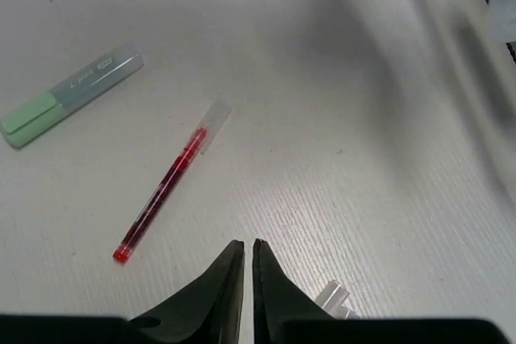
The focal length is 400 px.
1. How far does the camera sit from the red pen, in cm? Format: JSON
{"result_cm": 28.6}
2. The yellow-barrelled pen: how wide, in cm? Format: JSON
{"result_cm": null}
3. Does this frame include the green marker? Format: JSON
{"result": true}
